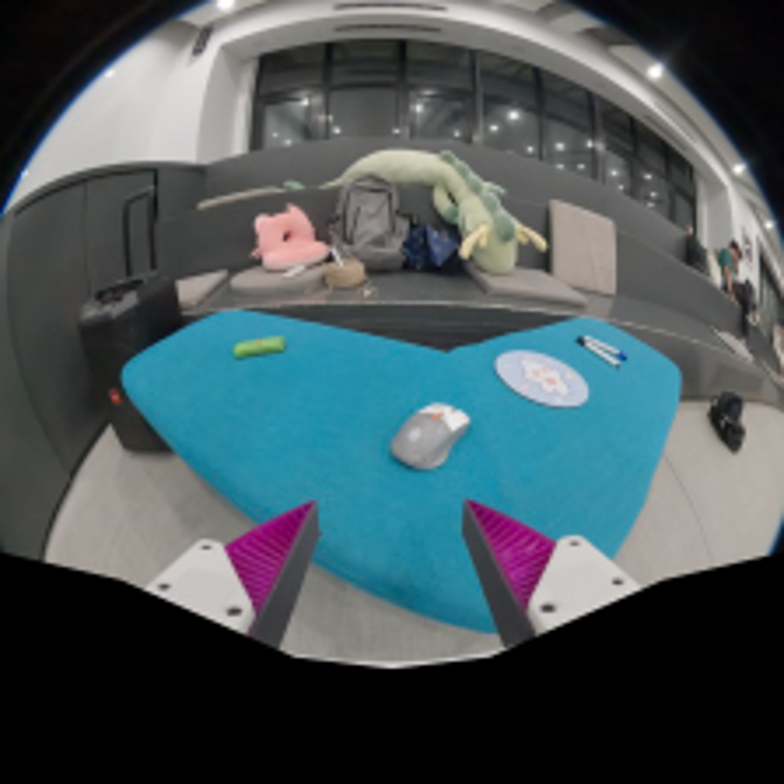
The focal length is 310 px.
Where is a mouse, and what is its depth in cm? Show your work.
Position in the image: (428, 435)
Edge pixels: (409, 421), (450, 449)
Apparent size = √((450 − 409)² + (449 − 421)²) = 50 px
Real size ≈ 6.2 cm
Depth = focal length × real size ÷ apparent size = 310 × 6.2 ÷ 50 = 38.4 cm
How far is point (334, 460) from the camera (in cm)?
37.6
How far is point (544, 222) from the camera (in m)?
1.260
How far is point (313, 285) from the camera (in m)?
1.051
